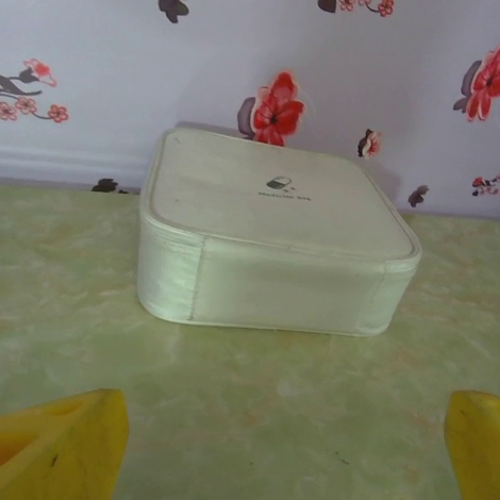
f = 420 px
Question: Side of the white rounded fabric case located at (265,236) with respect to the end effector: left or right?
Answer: left

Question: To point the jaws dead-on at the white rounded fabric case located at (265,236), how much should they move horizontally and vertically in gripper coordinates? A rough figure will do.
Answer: left: 0.02 metres; down: 0.08 metres

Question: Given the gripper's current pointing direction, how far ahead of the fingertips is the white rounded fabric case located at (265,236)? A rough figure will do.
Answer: 0.23 metres

